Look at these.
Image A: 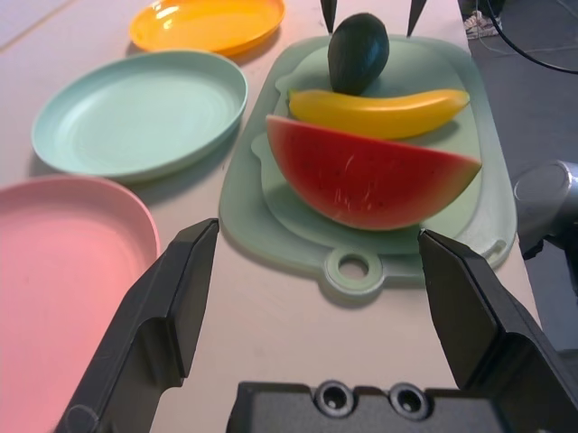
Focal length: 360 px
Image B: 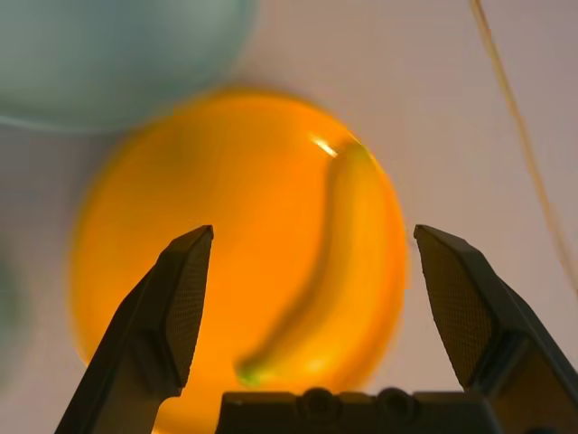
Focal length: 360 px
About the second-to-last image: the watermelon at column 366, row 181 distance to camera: 20.6 centimeters
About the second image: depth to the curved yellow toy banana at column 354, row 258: 24.5 centimeters
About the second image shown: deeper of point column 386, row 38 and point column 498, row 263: point column 498, row 263
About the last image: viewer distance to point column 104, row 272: 18.0 centimeters
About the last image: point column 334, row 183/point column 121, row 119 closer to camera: point column 121, row 119
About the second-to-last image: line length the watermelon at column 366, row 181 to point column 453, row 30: 31.1 centimeters
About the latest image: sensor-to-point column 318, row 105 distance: 22.7 centimeters
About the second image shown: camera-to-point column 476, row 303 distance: 8.6 centimeters
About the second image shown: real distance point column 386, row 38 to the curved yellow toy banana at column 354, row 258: 15.9 centimeters
